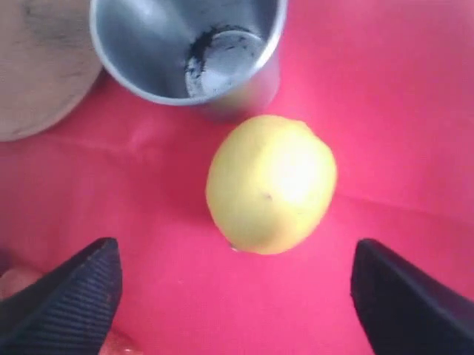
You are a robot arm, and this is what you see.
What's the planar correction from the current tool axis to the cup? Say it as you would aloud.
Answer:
Two centimetres left and six centimetres up.
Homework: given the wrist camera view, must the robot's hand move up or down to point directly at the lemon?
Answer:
Up.
